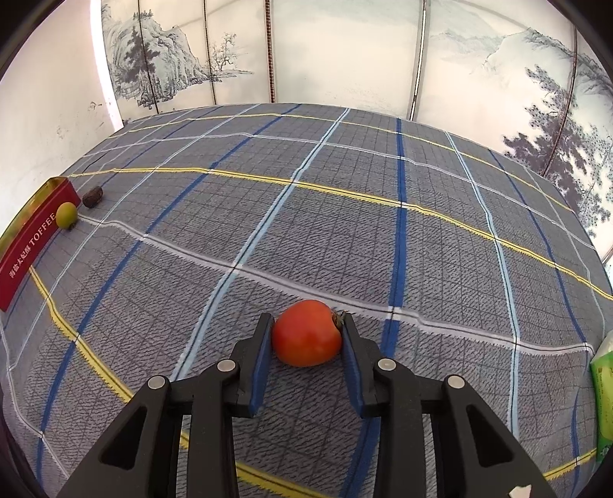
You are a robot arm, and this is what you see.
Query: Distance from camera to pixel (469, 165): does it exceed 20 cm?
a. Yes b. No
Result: a. Yes
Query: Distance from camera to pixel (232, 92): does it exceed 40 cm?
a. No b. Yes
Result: b. Yes
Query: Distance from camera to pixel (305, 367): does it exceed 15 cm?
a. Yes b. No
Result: b. No
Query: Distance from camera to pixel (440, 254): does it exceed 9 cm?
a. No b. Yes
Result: b. Yes
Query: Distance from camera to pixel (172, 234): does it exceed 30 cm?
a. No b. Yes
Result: a. No
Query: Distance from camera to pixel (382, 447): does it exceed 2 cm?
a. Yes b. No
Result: a. Yes
